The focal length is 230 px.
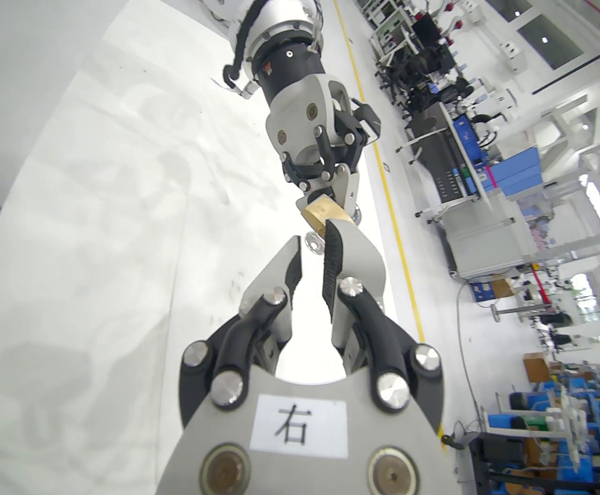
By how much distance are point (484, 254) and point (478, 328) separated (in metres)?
1.103

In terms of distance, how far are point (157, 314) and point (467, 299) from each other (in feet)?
12.522

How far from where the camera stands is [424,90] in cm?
436.5

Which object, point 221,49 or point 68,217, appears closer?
point 68,217

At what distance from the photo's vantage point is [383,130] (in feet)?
10.754

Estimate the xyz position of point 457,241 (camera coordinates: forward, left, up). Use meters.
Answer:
(2.965, -2.046, -0.082)

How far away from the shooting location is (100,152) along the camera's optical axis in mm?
244

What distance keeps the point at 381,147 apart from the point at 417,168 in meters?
1.097

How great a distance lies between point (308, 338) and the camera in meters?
0.327

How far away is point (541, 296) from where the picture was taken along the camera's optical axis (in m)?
3.850

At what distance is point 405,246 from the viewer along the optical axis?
7.833ft

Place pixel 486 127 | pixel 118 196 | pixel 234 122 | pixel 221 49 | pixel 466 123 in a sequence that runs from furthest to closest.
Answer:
pixel 486 127, pixel 466 123, pixel 221 49, pixel 234 122, pixel 118 196

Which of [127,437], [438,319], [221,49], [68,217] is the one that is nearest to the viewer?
[127,437]

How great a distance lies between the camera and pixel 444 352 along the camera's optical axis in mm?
2146

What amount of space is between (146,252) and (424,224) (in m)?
3.263

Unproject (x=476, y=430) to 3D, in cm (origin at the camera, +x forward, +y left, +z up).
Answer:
(203.4, -171.2, -197.1)

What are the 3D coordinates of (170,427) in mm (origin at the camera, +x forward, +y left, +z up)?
(195, 131, -185)

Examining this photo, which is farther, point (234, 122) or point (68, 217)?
point (234, 122)

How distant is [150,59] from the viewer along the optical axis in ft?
1.088

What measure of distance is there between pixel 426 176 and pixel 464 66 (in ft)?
11.974

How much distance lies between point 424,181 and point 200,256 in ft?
13.498

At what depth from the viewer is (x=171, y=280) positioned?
245 millimetres

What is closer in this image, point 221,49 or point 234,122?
point 234,122
